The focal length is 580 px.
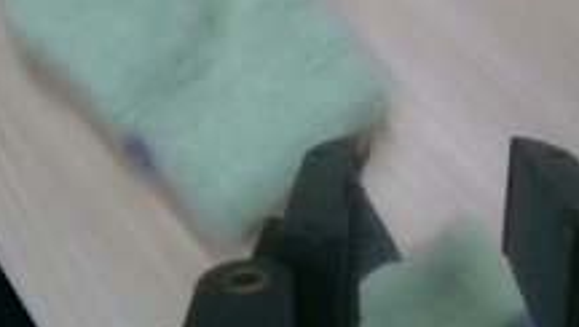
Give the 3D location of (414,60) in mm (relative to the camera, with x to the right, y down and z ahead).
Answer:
(37, -31, 169)

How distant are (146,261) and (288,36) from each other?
0.07m

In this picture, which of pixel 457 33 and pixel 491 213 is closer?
pixel 491 213

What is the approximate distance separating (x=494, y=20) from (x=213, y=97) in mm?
87

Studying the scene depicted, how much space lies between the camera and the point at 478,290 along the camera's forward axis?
141 millimetres

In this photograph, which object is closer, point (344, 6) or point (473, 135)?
point (473, 135)

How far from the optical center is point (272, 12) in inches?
6.92

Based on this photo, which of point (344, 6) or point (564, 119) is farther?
point (344, 6)

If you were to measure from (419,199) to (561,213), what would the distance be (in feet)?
0.26

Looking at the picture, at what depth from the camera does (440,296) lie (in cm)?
14.3

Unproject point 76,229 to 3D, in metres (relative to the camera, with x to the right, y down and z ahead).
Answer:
(-0.057, 0.018, 0.169)

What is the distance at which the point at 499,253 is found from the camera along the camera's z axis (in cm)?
14.3

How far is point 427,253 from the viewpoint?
5.80 inches

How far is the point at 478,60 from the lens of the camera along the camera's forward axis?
0.17 meters

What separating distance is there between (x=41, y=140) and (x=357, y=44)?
96 millimetres

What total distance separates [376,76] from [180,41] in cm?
5.6

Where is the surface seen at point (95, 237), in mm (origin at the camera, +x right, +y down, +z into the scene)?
(-51, 20, 167)

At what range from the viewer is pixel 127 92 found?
17.0 centimetres

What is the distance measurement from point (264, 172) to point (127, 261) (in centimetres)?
4.2

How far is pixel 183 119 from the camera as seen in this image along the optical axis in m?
0.17

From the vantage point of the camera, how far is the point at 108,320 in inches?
6.19
